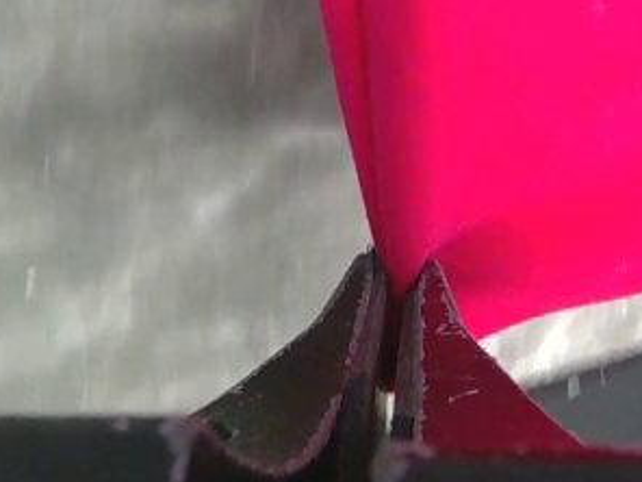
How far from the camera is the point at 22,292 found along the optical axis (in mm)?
197

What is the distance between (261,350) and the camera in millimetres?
235

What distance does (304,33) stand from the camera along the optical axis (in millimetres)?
187

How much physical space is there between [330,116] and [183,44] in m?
0.040

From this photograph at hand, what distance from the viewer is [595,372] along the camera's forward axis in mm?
306

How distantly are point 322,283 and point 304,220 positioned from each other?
0.022 metres

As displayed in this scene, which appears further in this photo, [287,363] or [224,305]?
[224,305]

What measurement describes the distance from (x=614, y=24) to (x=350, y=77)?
0.204 ft

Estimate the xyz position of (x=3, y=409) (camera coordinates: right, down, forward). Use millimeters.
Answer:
(-73, 39, 212)

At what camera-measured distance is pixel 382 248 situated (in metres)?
0.142

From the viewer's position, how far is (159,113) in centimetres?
18.4

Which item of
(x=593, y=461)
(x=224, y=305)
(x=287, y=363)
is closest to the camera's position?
(x=593, y=461)

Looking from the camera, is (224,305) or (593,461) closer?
(593,461)

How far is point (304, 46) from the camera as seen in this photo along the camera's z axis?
188 mm

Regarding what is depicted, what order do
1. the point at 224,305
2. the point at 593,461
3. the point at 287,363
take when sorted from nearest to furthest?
the point at 593,461 < the point at 287,363 < the point at 224,305

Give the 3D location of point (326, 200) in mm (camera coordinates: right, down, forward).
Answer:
(2, -10, 215)

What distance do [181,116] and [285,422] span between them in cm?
11.8

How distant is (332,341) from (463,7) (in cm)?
9.0

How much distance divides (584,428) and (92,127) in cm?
22.4

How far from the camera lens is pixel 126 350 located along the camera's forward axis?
217 mm

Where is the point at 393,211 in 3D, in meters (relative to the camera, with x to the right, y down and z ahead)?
(0.013, -0.005, 0.147)

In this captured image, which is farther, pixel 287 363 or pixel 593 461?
pixel 287 363

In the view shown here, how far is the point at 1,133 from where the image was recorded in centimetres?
17.4
